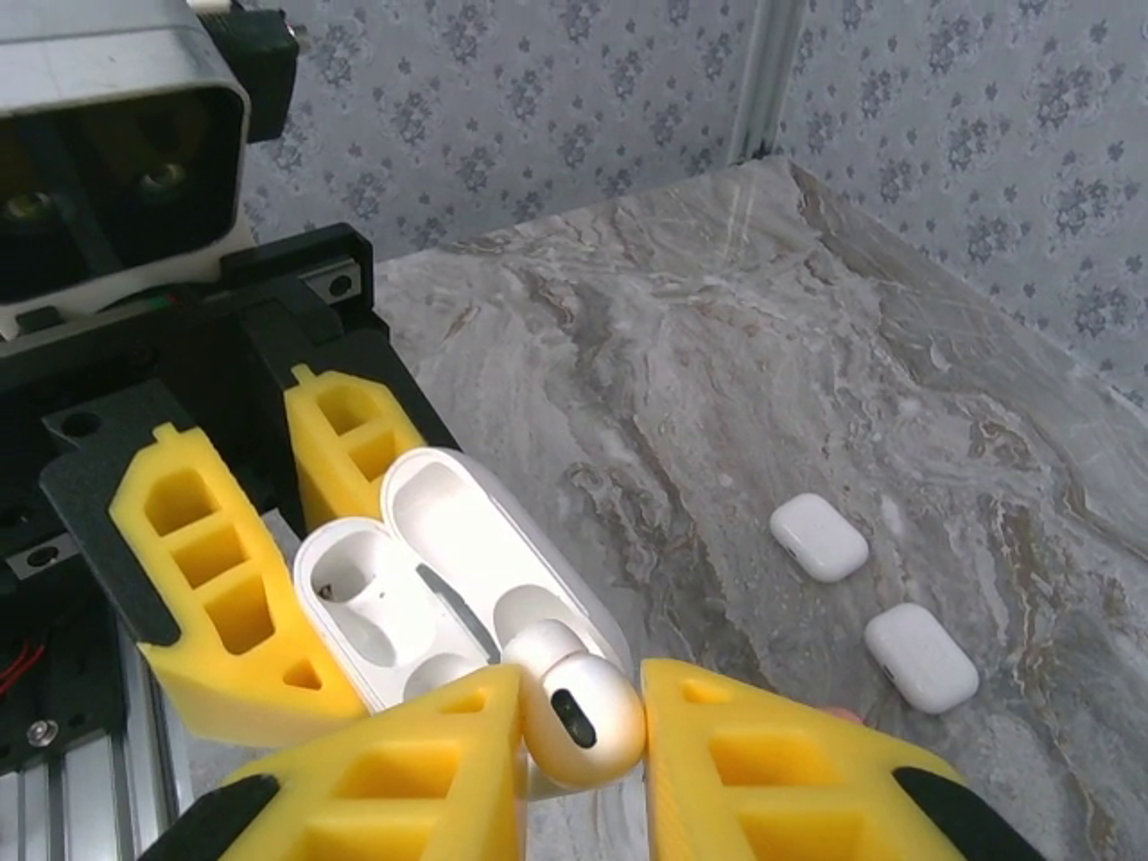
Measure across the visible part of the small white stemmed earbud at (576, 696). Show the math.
True size ≈ 2.1 cm
Edge pixels: (555, 620), (600, 784)
Size in pixels = sqrt((600 - 555)^2 + (784 - 620)^2) = 170 px
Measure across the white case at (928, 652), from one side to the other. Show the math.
True size ≈ 4.3 cm
Edge pixels: (891, 681), (950, 636)
Size in pixels = sqrt((950 - 891)^2 + (681 - 636)^2) = 74 px
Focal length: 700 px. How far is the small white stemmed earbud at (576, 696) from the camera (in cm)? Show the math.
Depth = focal length * true size / size in pixels = 700 * 2.1 / 170 = 8.6 cm
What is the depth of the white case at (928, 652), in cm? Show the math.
Depth = focal length * true size / size in pixels = 700 * 4.3 / 74 = 40.7 cm
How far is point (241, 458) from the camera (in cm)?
17.1
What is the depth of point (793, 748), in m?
0.071
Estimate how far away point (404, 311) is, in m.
0.610
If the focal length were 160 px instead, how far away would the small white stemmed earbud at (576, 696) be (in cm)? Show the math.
Depth = focal length * true size / size in pixels = 160 * 2.1 / 170 = 2.0 cm
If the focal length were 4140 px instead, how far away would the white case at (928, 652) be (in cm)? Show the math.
Depth = focal length * true size / size in pixels = 4140 * 4.3 / 74 = 240.6 cm
